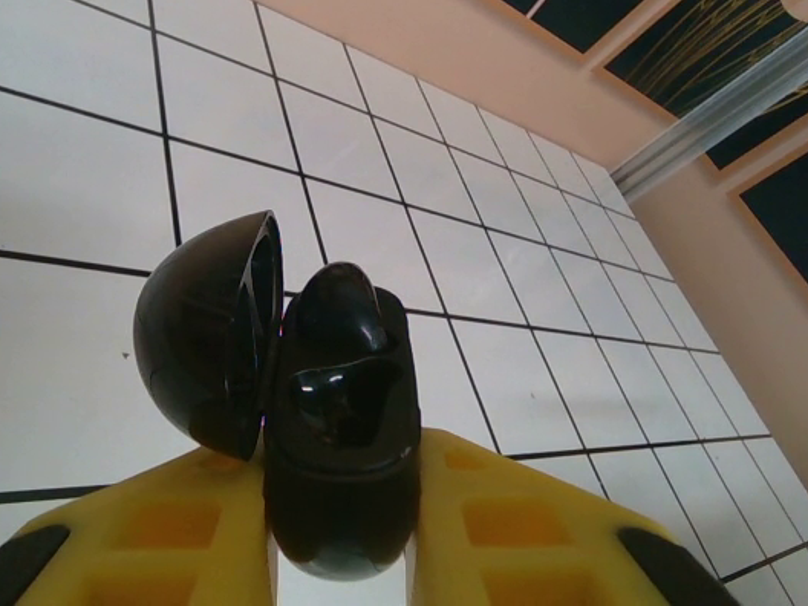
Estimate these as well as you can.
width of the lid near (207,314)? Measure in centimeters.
I'd say 2 centimeters.
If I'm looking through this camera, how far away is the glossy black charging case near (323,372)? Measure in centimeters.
The depth is 8 centimeters.
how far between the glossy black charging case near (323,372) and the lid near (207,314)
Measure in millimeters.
Roughly 17 millimeters.
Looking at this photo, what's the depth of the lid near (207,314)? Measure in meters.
Around 0.08 meters.
